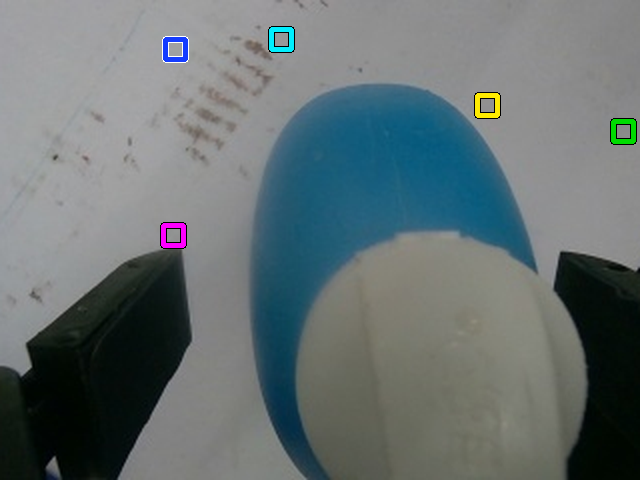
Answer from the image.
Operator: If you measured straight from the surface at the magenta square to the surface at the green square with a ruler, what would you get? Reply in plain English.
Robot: Roughly 10.0 inches in a straight line.
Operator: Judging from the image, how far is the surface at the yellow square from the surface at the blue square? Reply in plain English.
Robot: I'd say 6.8 inches.
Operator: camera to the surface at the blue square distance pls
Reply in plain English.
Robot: Roughly 9.3 inches.
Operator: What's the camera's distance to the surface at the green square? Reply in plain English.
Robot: Estimated at 9.3 inches.
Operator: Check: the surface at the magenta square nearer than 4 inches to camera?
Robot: Nope.
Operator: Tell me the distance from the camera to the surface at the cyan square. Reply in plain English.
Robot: Looks like 9.3 inches.
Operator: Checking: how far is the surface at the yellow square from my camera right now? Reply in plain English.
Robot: Its depth is about 9.3 inches.
